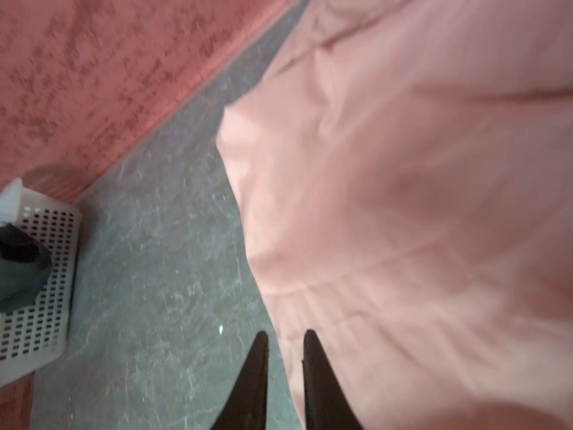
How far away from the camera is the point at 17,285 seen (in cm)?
35.9

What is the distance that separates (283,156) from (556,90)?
16.8cm

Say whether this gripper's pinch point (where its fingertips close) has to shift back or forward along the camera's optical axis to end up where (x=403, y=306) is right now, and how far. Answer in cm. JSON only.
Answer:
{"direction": "forward", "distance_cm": 5.6}

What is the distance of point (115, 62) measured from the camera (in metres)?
0.297

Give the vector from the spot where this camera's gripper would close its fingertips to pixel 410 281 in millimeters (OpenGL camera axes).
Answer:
(79, 10, -55)

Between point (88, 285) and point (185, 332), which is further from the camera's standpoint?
point (88, 285)

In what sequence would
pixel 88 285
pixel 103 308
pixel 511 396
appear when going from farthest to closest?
1. pixel 88 285
2. pixel 103 308
3. pixel 511 396

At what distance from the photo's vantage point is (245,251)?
0.243 meters

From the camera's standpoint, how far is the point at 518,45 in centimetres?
14.2

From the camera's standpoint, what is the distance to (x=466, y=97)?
0.498ft

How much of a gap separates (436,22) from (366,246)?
154mm

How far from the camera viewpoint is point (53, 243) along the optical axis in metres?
0.456

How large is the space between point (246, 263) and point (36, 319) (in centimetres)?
46.6

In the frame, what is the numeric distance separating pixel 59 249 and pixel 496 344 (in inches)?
25.61

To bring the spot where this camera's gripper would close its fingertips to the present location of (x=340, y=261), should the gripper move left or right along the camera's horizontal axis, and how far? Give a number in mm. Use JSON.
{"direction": "right", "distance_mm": 42}

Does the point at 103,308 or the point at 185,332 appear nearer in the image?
the point at 185,332

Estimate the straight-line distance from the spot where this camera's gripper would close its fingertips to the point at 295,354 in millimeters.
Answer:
107

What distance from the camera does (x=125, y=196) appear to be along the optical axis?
0.410 m

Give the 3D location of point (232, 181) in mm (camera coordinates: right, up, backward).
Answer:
(-55, 32, -243)

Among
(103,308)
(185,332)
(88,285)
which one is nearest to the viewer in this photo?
(185,332)

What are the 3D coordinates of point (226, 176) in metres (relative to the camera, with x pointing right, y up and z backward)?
(-0.069, 0.041, -0.272)

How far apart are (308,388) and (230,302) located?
189 millimetres

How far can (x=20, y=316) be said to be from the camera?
1.330 feet

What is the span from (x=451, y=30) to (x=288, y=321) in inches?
8.90

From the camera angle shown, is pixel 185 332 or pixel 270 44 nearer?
pixel 270 44

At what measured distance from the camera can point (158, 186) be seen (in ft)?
1.157

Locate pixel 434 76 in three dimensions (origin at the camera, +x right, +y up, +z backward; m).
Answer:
(0.100, 0.088, -0.162)
